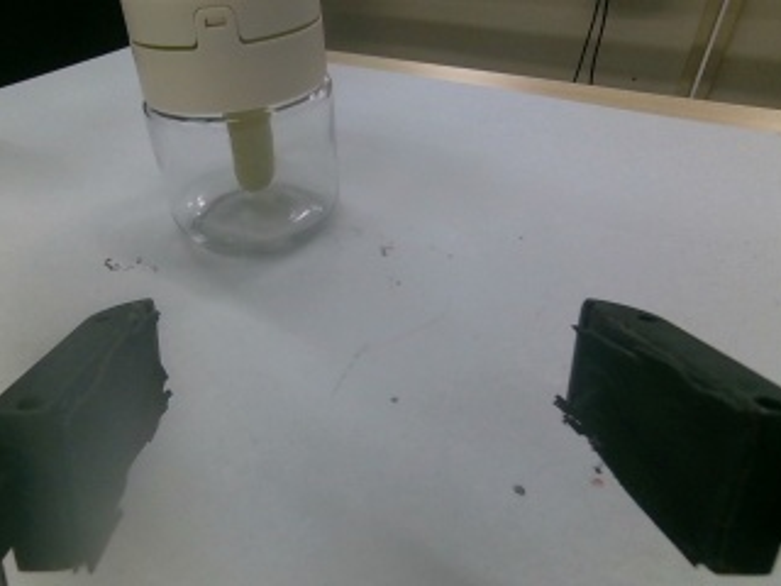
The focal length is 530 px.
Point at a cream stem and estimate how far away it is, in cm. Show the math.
Location: (250, 147)
Endpoints: (246, 110), (261, 189)
Size in the image = sqrt((261 - 246)^2 + (189 - 110)^2) = 80 px
Real size ≈ 3.4 cm
Distance = focal length * real size / size in the image = 530 * 3.4 / 80 = 22.5 cm
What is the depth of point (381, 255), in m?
0.24
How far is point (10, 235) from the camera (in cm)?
28.7
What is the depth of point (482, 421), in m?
0.17
